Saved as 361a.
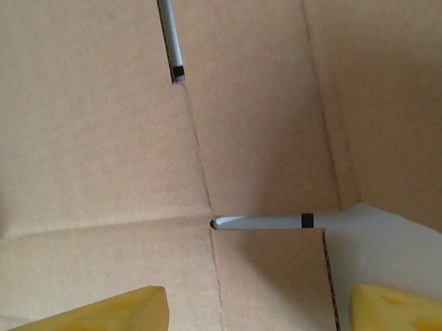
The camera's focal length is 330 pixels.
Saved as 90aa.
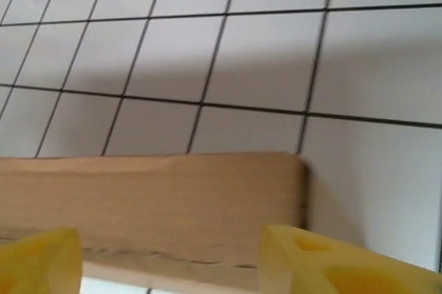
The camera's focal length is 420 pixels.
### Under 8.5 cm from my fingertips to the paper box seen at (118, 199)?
nope

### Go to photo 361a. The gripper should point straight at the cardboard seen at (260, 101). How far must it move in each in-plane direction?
0.1 cm right / 4.7 cm up

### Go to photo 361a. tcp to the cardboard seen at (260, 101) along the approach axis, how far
4.0 cm

